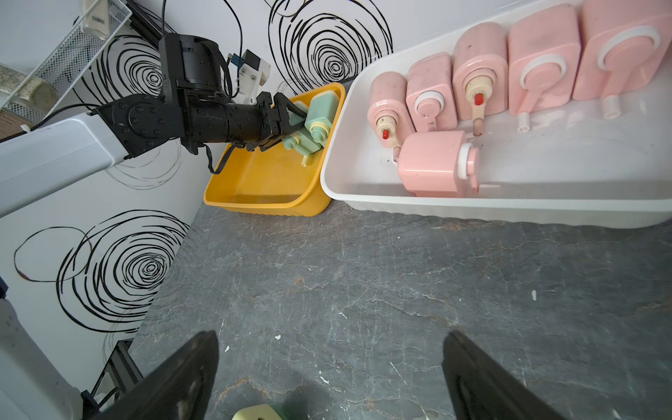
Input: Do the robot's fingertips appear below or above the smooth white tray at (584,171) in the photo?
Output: Below.
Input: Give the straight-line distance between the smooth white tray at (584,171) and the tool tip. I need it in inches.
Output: 12.0 in.
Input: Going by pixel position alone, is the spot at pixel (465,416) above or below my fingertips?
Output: Below.
